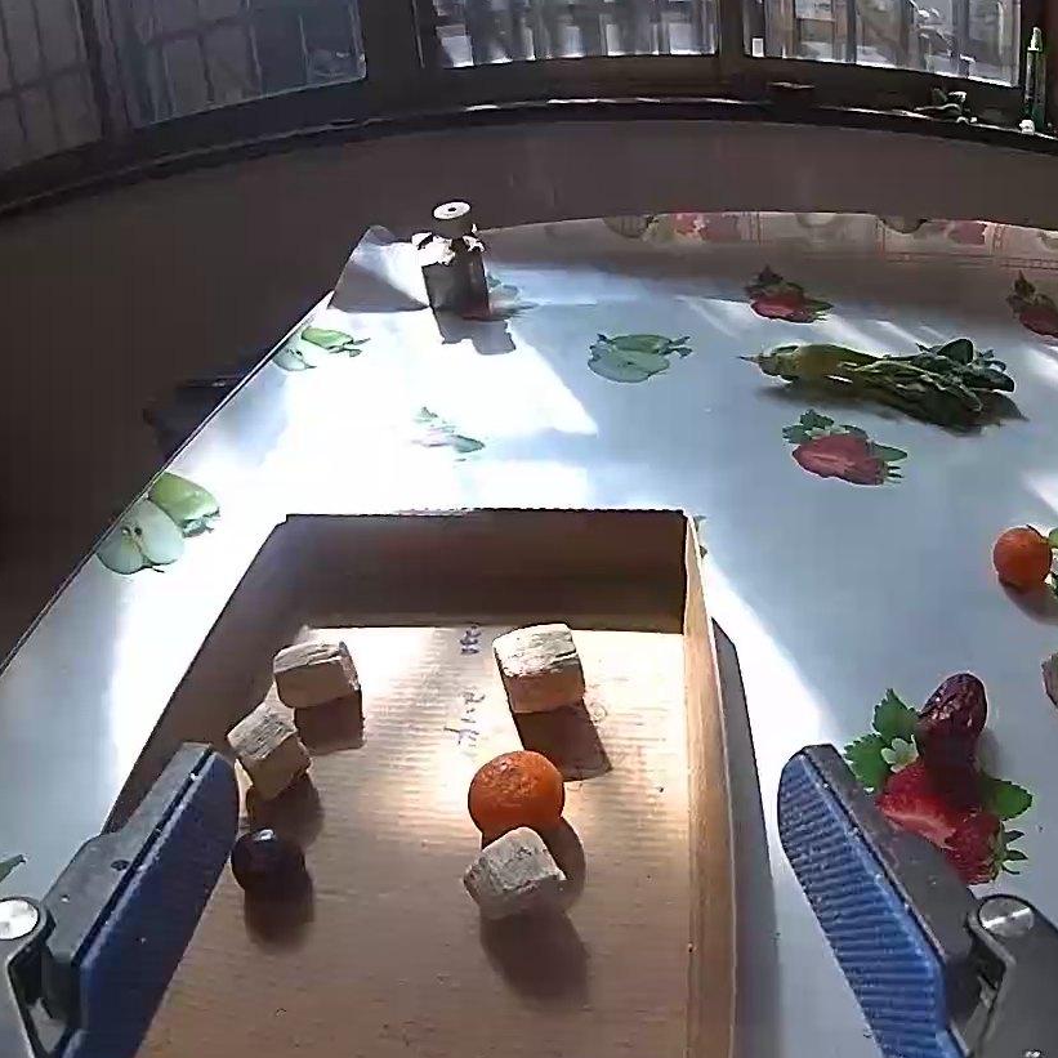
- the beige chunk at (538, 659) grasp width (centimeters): 3
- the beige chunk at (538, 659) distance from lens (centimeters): 30
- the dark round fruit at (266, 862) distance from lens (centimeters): 25
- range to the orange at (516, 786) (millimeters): 256
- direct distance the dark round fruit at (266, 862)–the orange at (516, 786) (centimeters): 9
